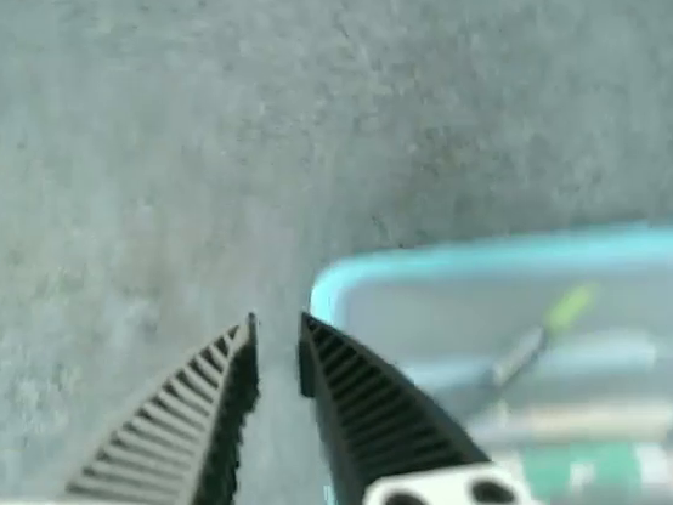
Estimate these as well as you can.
> What depth does the camera see the pouch located at column 475, row 261 at?
It's roughly 25.6 cm from the lens.
> Guess how far the point at column 282, row 487 is from the lens.
24.9 cm from the camera.
> what depth is the point at column 58, row 226 at
I'd estimate 27.4 cm.
> How far does the camera sit from the point at column 148, row 211?
Depth: 27.1 cm.
